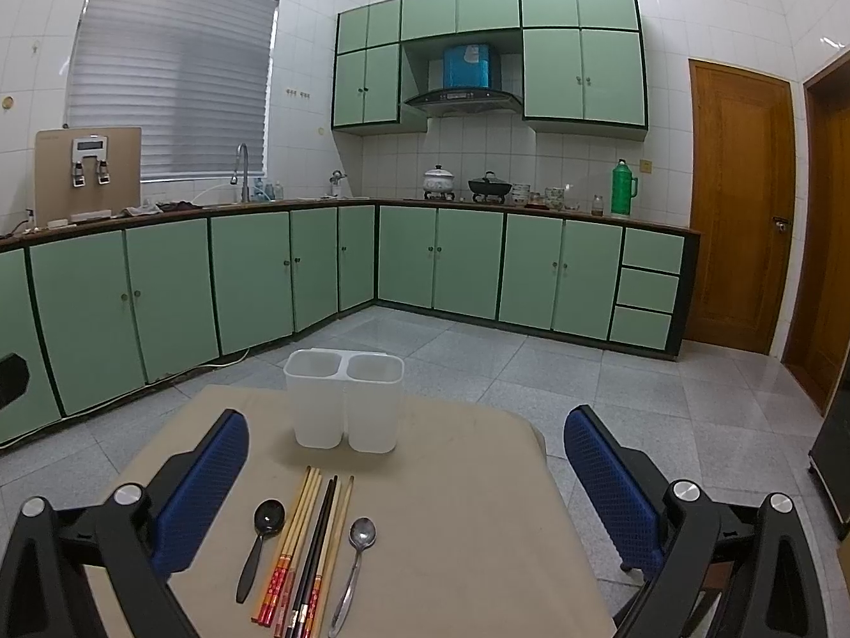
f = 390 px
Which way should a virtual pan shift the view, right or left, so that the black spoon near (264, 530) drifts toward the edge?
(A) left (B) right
B
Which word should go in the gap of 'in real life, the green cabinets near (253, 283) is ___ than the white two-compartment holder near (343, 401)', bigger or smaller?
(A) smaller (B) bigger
B
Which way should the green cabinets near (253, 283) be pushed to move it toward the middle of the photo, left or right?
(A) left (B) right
B
